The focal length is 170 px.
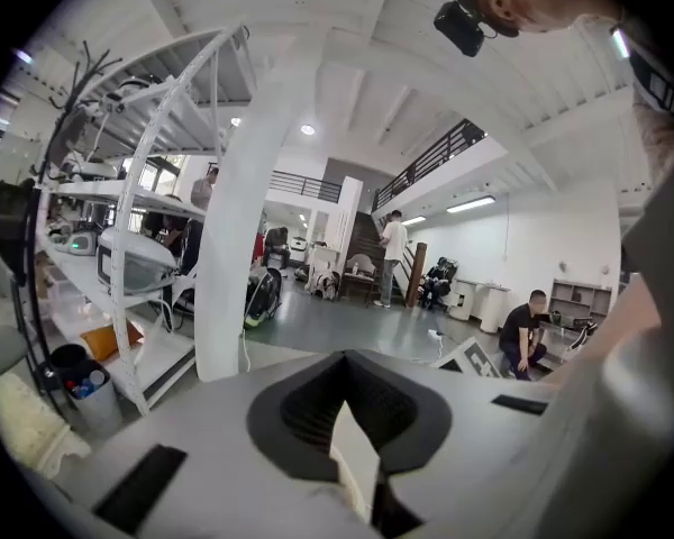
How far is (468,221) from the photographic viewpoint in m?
3.014

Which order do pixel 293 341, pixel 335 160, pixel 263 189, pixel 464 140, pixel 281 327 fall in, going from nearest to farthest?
1. pixel 263 189
2. pixel 293 341
3. pixel 281 327
4. pixel 464 140
5. pixel 335 160

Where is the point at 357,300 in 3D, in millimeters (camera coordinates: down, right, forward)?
(481, 324, 2590)

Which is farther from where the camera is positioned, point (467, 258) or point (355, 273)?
point (467, 258)

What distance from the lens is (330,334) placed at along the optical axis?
1272 mm

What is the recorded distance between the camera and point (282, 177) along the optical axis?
5340 millimetres

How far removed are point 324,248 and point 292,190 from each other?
3983mm

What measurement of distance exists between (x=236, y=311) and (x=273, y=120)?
3.569 feet

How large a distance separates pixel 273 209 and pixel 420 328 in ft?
20.134

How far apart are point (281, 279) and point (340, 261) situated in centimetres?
116.6

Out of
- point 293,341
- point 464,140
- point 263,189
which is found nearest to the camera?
point 263,189

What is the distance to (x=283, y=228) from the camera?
3184 millimetres

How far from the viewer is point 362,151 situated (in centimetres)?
551.1

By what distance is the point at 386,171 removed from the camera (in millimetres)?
5766

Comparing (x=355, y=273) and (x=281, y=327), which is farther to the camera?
(x=355, y=273)

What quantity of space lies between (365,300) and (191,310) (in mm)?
2235

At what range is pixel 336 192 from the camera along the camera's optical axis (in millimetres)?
5676

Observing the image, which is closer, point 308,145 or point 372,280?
point 372,280

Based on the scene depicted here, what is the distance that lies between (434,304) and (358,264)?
1.901 metres

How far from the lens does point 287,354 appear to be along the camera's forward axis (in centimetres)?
94.9

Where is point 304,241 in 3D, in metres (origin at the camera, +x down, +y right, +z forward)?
(-0.828, -0.956, 4.976)

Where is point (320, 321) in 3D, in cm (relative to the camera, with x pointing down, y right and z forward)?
(47.1, -14.6, 147.8)

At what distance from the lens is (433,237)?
13.566 feet
